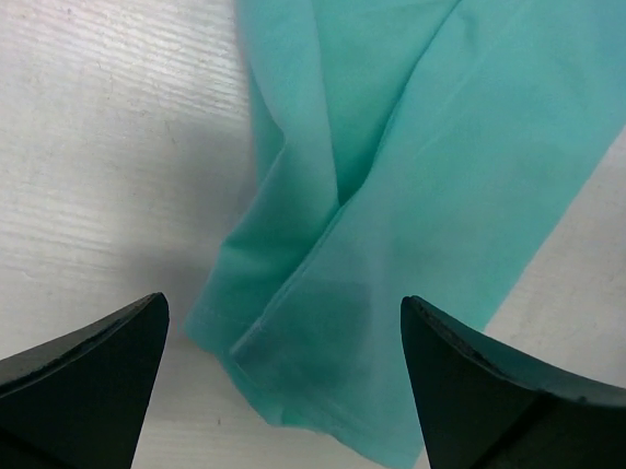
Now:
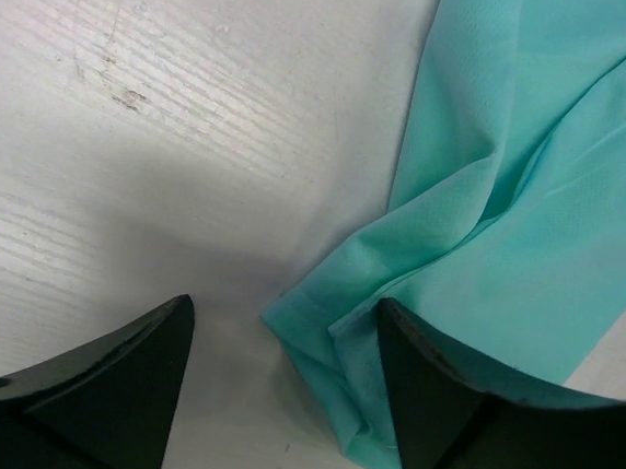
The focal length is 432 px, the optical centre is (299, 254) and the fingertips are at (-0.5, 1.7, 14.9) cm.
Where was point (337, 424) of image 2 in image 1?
[258, 408]
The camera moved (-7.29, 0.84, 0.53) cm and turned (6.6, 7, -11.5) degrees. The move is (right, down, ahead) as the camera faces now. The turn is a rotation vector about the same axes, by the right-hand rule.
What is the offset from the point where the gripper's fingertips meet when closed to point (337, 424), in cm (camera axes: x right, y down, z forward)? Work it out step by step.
Match in image 1: (258, 408)
Lens distortion: small
Without the rotation = (258, 408) rotated by (-6.6, -7, 11.5) degrees = (163, 453)
Parallax in x = 163 − 337 = -174 px
Pixels from centre = 163 − 299 = -136 px
Depth = (focal length × move right − pixels from centre × move ahead) ÷ parallax = (432 × (-7.29) − (-136) × 0.53) ÷ (-174) = (-3149.28 − (-72.08)) ÷ (-174) = -3077.2 ÷ (-174) = 17.7 cm
Right of the camera = (x − centre x) × depth ÷ focal length = (337 − 299) × 17.7 ÷ 432 = 1.6 cm
Down from the camera = (y − centre y) × depth ÷ focal length = (424 − 254) × 17.7 ÷ 432 = 7.0 cm
Offset = (right, down, depth) − fingertips = (1.6, 7.0, 17.7) − (-0.5, 1.7, 14.9) = (2.1, 5.3, 2.8) cm
Between the fingers? no
